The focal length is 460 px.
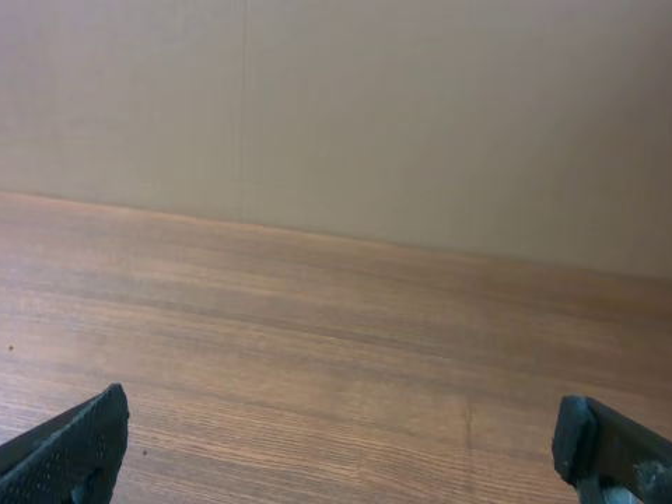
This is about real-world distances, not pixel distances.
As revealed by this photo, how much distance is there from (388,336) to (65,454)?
37.8cm

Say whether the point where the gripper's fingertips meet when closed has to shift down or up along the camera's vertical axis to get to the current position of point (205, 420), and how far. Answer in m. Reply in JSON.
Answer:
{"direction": "down", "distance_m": 0.087}

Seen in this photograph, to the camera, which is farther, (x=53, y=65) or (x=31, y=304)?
(x=53, y=65)

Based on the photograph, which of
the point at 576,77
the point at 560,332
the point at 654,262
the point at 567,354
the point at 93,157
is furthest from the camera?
the point at 93,157

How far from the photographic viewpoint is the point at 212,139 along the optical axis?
2.016 feet

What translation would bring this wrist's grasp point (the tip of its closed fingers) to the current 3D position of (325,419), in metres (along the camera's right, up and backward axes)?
(-0.010, -0.090, -0.244)

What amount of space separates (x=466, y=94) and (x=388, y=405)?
1.258ft

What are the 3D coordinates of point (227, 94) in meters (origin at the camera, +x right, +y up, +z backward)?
(-0.139, 0.203, -0.587)

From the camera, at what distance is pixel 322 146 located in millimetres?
597

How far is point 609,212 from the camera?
0.579 m

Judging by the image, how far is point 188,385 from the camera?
1.175 feet

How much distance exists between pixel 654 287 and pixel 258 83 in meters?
0.579

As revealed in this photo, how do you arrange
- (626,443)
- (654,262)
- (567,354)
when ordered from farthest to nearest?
1. (654,262)
2. (567,354)
3. (626,443)

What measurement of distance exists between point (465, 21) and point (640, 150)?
10.49 inches

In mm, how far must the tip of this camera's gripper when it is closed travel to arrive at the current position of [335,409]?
268

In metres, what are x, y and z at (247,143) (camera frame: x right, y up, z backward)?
(-0.118, 0.145, -0.611)

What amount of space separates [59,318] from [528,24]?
577mm

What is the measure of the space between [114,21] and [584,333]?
664 millimetres

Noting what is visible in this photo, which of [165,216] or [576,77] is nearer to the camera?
[576,77]

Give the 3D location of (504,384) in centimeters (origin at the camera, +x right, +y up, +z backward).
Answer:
(14.6, -11.5, -38.8)

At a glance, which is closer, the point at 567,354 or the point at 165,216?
the point at 567,354

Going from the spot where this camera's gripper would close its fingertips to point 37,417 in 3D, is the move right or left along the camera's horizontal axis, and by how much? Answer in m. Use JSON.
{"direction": "left", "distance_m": 0.211}

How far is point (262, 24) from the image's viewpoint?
1.790 ft

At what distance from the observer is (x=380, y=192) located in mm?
612

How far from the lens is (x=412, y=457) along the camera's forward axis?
0.313 meters

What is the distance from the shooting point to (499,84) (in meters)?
0.534

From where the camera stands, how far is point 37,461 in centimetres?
6.9
